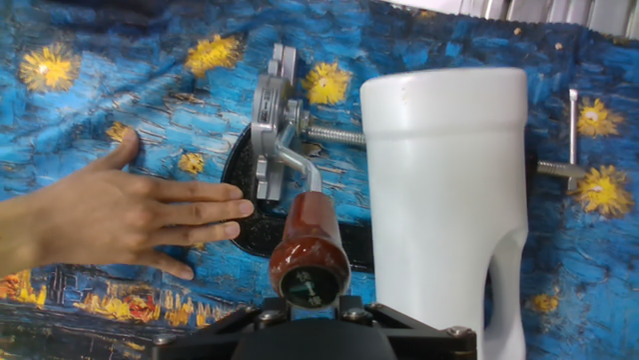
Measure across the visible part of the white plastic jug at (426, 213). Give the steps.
Real size ≈ 12.0 cm
Edges: (371, 214), (526, 213)
Size in the image = √((526 − 371)² + (214 − 213)²) = 155 px
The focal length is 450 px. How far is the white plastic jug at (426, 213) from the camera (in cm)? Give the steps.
Distance from the camera = focal length × real size / size in the image = 450 × 12.0 / 155 = 34.8 cm
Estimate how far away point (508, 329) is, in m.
0.390
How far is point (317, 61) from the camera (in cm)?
45.8
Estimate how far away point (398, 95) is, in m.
0.322
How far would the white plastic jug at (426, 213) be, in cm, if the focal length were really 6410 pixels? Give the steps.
Distance from the camera = focal length × real size / size in the image = 6410 × 12.0 / 155 = 496.3 cm
